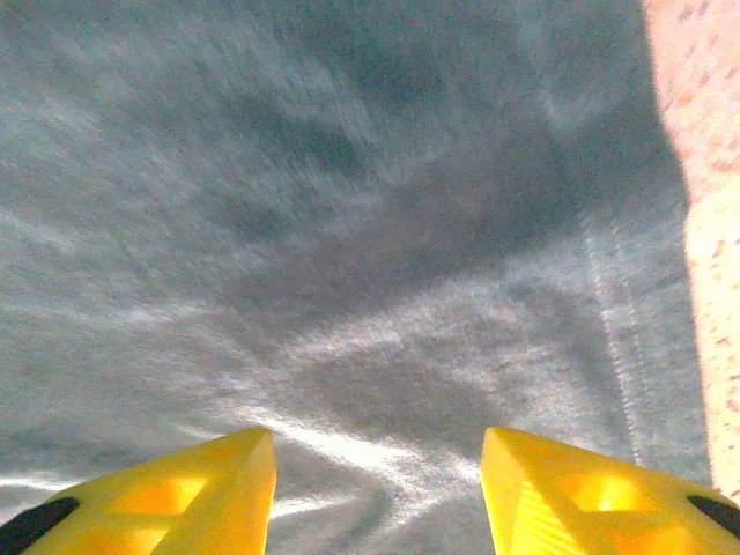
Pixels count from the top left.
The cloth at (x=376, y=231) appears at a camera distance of 4in.
